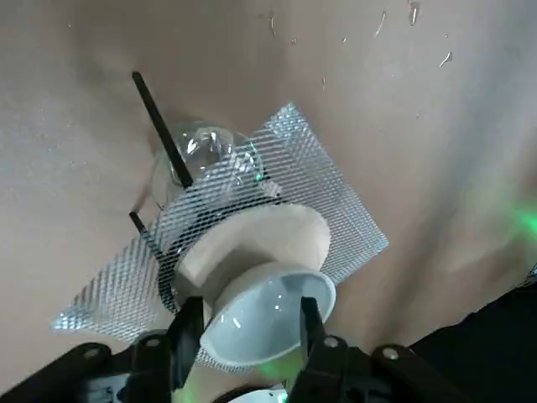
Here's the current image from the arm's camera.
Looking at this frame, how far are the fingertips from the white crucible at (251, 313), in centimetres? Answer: 1.1cm in a straight line.
